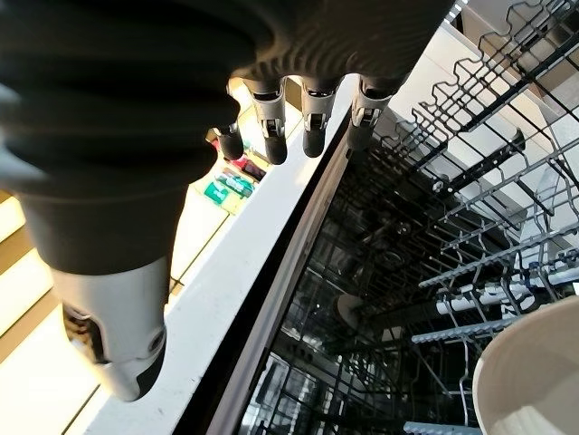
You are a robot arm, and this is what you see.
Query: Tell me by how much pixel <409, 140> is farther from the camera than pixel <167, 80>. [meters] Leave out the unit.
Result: 0.575
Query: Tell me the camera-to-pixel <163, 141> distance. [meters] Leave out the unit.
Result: 0.058
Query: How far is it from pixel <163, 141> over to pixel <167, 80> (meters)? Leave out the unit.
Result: 0.011
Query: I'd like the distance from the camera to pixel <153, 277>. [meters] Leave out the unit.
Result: 0.074
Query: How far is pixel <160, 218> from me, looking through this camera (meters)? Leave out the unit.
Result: 0.066
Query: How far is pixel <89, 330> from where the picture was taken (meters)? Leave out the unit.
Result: 0.073
